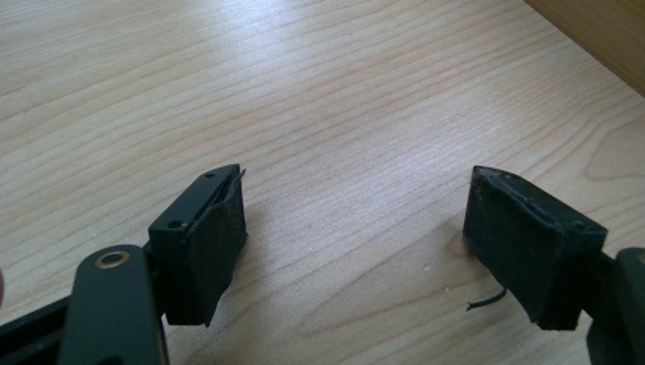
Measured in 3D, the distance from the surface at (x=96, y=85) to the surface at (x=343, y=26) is 4.3 in.
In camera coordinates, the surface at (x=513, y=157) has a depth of 4.7 in.
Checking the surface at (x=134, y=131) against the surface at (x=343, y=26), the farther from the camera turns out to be the surface at (x=343, y=26).
